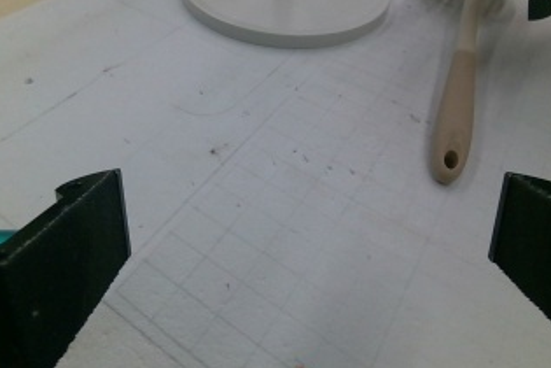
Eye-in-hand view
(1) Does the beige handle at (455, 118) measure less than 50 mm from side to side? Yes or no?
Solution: Yes
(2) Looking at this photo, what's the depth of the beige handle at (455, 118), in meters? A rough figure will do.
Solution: About 0.26 m.
